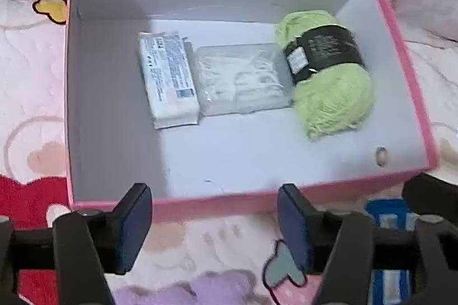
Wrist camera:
Prompt: In a left-right flipped copy of this picture, which side would the white packet at <167, 81> be on relative to the green yarn ball, left or right?
Response: right

Prompt: Suppose two grippers wait at opposite side edges of the image. Which one, right or left, has the shorter reach to the green yarn ball?
Response: right

Prompt: Would the NumPy slice img[:, img.shape[1] // 2:] include the part of the pink box at <404, 66>?
Response: yes

